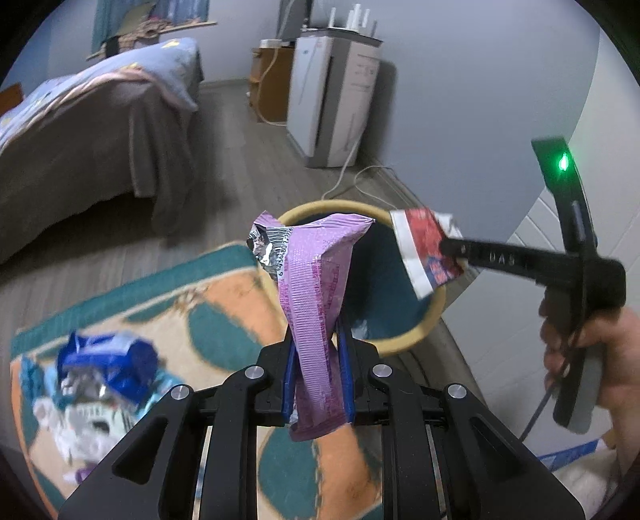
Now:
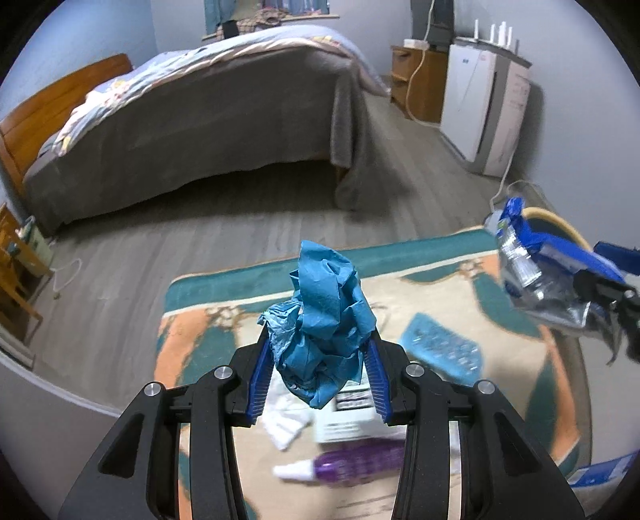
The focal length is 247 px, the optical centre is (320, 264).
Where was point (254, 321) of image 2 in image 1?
[44, 365]
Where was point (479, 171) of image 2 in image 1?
[322, 165]
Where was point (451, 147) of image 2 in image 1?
[294, 144]
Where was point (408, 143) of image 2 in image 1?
[248, 148]
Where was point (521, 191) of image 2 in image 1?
[373, 176]
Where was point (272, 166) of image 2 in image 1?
[113, 198]
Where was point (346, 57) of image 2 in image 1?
[145, 82]
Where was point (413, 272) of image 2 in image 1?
[130, 313]
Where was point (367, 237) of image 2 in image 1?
[177, 261]
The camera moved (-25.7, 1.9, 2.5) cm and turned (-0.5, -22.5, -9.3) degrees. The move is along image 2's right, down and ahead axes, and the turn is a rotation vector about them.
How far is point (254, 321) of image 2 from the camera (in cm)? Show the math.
In image 1: (44, 365)
Lens distortion: too large to triangulate
Depth ~ 27.3 cm
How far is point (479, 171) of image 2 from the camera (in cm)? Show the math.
In image 1: (322, 165)
Lens distortion: too large to triangulate
Depth ~ 87.9 cm
